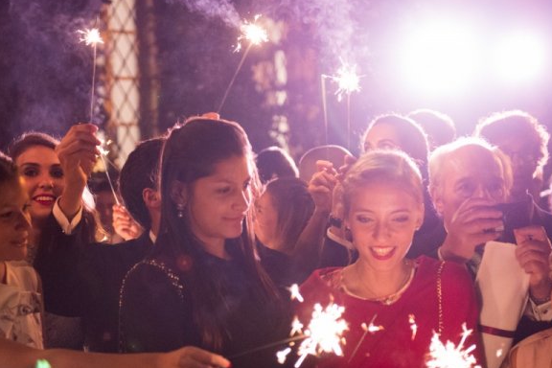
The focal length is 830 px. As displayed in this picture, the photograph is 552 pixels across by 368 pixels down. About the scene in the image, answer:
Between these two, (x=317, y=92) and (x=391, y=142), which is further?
(x=317, y=92)

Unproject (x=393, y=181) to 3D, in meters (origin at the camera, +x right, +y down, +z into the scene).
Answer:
(0.41, -0.01, 2.89)

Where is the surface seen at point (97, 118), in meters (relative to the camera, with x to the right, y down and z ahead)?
(-2.12, -0.78, 9.79)

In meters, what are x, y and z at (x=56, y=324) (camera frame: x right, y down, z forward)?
(-0.92, 0.58, 3.39)

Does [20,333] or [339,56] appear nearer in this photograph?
[20,333]

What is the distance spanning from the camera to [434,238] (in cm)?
383

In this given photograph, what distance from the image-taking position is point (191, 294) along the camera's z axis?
261 centimetres

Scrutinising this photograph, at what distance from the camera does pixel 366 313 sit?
9.26 ft

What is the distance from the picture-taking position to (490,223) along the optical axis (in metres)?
3.22

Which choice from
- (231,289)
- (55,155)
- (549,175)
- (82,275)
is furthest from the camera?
(549,175)

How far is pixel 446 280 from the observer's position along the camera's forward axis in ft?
9.28

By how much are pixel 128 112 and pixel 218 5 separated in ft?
5.64

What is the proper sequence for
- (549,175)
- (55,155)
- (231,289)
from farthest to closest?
1. (549,175)
2. (55,155)
3. (231,289)

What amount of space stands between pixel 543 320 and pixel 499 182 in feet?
2.60

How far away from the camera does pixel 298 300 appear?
2959mm

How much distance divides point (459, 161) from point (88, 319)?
1.72 m

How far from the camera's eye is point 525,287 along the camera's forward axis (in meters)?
3.00

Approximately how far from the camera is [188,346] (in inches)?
92.0

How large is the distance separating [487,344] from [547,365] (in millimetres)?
208

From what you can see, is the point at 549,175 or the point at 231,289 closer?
the point at 231,289

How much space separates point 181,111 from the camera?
10.3 meters

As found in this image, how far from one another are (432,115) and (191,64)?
16.6 ft

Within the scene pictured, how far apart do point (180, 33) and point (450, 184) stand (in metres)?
6.96
